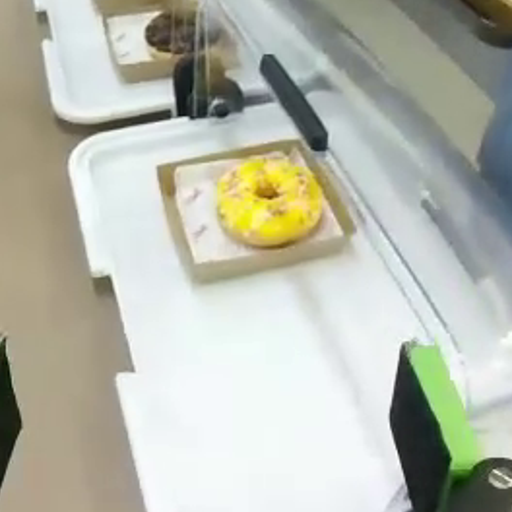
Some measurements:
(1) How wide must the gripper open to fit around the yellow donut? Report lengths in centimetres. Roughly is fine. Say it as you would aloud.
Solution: nine centimetres
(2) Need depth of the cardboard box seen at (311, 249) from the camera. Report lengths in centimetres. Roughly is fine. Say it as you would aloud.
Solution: fifty-seven centimetres
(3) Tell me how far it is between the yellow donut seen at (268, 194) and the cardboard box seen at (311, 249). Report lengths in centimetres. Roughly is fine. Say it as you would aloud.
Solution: seven centimetres
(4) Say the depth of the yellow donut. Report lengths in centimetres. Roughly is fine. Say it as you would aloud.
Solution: sixty-two centimetres
